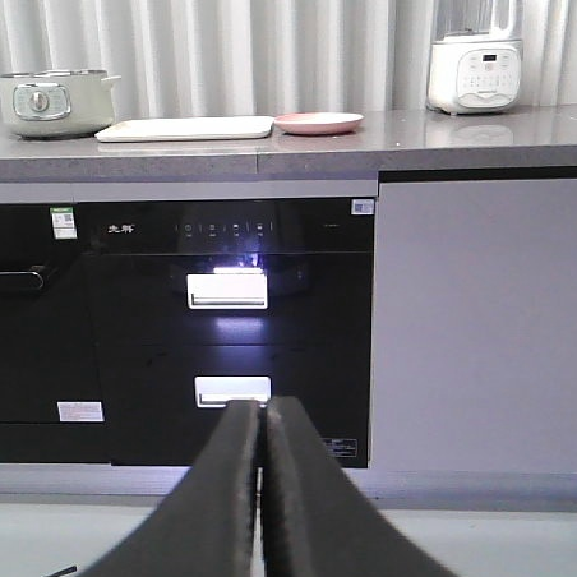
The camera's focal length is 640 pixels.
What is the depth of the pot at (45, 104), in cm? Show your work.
True size: about 23.0 cm
Opposite edges: (1, 104), (111, 104)
Size in pixels = 111 - 1 = 110 px
Depth = focal length * true size / size in pixels = 640 * 23.0 / 110 = 133.8 cm
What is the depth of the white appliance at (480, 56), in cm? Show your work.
True size: about 20.6 cm
Opposite edges: (430, 56), (521, 56)
Size in pixels = 521 - 430 = 91 px
Depth = focal length * true size / size in pixels = 640 * 20.6 / 91 = 144.9 cm
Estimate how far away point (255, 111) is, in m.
1.757
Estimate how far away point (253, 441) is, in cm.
9.7
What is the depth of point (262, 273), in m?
1.264
